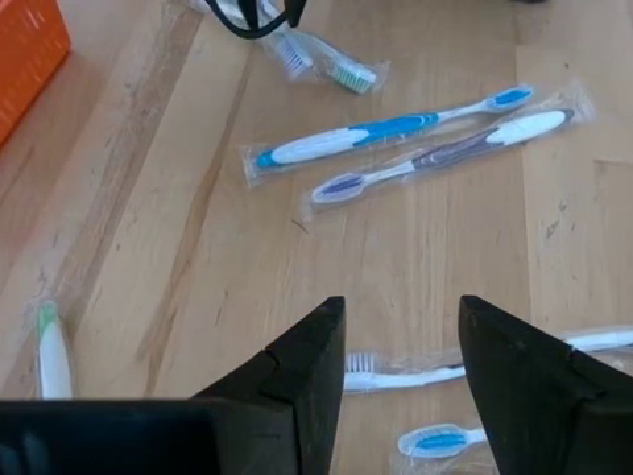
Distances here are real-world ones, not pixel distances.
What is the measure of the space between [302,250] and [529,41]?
0.237m

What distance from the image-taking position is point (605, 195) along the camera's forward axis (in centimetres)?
24.3

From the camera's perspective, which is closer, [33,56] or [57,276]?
[57,276]

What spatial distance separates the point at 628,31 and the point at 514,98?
0.133 meters

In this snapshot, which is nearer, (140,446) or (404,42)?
(140,446)

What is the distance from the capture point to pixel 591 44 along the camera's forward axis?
0.983 ft

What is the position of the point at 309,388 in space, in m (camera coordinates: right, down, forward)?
(-0.001, 0.022, 0.063)

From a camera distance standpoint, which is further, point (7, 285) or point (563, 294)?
point (7, 285)

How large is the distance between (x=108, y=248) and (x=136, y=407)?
0.233m

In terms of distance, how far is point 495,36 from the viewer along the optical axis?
307mm

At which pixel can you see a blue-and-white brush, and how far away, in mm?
(384,133), 267 mm

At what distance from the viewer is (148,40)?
0.319 meters

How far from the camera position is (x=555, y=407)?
0.059 metres

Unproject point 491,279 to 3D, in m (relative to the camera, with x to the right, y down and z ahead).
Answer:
(0.096, 0.023, 0.225)

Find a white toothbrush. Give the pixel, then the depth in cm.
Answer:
[393,379], 20.5 cm

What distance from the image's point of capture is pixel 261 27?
30.6 centimetres

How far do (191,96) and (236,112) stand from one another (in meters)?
0.034

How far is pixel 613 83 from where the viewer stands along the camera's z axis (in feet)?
0.926

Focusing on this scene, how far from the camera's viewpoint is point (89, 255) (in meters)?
0.246
